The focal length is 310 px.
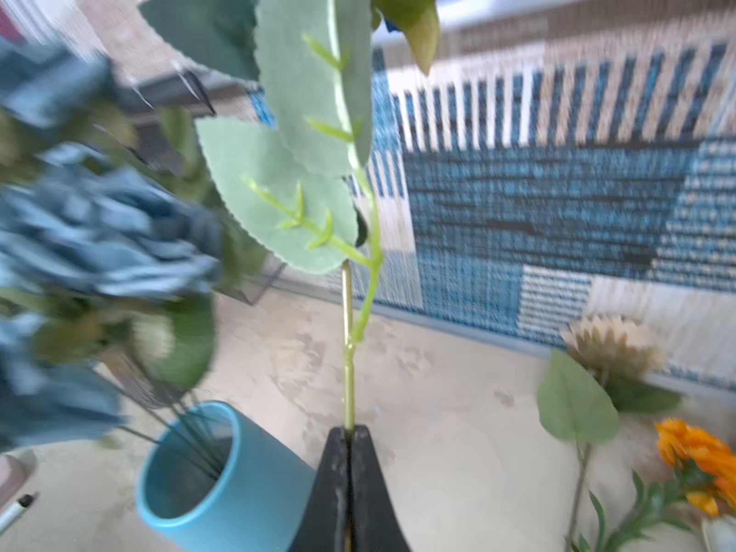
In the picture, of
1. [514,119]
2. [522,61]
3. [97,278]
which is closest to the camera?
[97,278]

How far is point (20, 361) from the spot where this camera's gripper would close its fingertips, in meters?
0.12

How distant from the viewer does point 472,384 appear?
417mm

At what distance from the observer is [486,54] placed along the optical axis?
0.912 feet

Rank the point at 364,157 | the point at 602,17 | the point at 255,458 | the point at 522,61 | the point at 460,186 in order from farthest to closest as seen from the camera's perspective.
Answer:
the point at 460,186
the point at 522,61
the point at 602,17
the point at 255,458
the point at 364,157

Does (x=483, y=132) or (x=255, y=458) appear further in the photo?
(x=483, y=132)

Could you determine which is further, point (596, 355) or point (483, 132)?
point (596, 355)

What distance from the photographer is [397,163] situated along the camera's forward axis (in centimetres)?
38.8

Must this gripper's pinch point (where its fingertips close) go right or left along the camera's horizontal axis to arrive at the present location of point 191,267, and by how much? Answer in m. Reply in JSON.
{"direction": "left", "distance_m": 0.068}

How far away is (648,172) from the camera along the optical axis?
0.933ft

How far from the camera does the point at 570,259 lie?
1.208 feet

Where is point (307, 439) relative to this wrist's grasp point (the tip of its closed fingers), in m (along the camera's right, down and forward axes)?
(-0.074, 0.154, 0.317)

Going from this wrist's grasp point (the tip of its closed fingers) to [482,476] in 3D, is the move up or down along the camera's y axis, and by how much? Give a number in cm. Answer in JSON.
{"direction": "down", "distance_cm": 15.2}

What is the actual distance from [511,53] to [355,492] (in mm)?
323

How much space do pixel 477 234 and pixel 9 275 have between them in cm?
40.3

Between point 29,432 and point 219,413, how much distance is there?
0.12 meters

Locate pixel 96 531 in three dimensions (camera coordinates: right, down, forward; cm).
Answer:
(-35.4, 31.3, 38.6)

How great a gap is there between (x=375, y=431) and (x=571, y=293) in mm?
289

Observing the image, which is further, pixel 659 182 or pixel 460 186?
pixel 460 186

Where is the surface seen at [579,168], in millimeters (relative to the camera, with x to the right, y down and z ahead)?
(198, -95, 305)

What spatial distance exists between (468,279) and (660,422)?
237 millimetres

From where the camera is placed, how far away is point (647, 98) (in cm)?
25.3

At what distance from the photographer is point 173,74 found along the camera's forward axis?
38.9cm

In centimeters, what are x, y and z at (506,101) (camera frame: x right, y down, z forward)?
(12.7, -15.1, 29.5)

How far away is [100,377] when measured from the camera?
128mm

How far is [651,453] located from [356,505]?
0.41m

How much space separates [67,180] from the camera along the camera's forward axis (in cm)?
11.9
